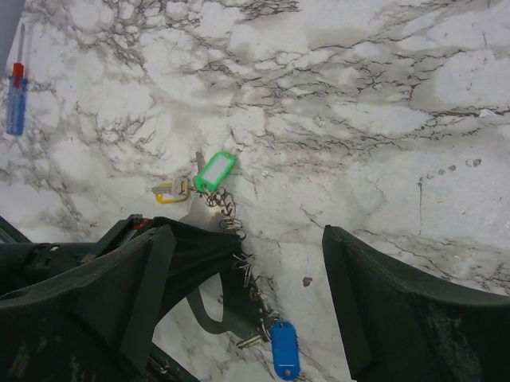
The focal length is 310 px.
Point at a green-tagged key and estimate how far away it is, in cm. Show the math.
Pixel: (215, 171)
Endpoints: (200, 191), (229, 152)
Apparent size = sqrt((229 - 200)^2 + (191 - 152)^2) = 49 px
Actual size ≈ 4.8 cm
Depth = focal length * actual size / apparent size = 310 * 4.8 / 49 = 30.4 cm
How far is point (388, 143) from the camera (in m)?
0.251
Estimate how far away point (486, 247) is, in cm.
21.4
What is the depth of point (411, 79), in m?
0.248
